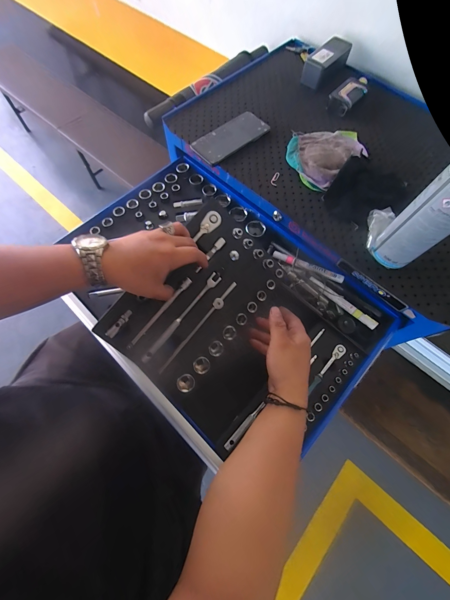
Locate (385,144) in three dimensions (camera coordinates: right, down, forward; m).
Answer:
(0.343, -0.331, 0.536)

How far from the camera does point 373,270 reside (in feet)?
1.387

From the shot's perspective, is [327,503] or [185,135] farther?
[327,503]

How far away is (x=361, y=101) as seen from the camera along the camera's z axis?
1.824 ft

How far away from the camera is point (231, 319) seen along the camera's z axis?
43.4cm

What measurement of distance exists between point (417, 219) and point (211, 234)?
0.294m

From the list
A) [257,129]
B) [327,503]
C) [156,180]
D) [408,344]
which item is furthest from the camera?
[408,344]

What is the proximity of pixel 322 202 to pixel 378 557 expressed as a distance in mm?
1396

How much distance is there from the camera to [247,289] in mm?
440

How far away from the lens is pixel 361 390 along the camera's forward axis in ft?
4.520

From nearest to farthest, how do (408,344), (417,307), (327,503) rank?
1. (417,307)
2. (327,503)
3. (408,344)

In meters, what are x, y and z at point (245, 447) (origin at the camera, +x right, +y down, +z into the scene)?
(0.026, 0.189, 0.321)

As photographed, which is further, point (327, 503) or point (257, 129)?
point (327, 503)

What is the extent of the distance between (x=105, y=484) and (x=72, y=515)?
0.054 metres

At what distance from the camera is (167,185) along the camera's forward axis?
0.569 metres

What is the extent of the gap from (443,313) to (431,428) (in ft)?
3.758

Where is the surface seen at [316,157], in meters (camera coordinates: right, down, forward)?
(0.176, -0.272, 0.480)

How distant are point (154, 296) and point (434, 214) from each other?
0.385 m

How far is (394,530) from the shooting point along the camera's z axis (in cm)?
101.7

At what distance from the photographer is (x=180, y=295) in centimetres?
41.3

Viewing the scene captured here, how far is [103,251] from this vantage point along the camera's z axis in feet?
1.046

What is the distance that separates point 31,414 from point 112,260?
227mm

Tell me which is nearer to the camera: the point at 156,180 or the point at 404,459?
the point at 156,180
